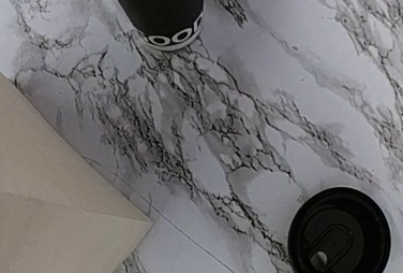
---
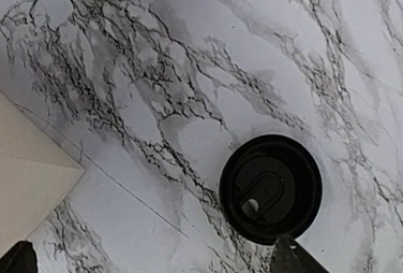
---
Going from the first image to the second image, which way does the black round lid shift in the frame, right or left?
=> left
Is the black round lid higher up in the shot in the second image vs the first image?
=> yes
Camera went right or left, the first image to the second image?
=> right
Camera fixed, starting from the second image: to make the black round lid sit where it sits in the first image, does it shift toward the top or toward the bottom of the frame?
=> toward the bottom
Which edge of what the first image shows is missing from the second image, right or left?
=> left
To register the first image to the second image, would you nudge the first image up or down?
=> up
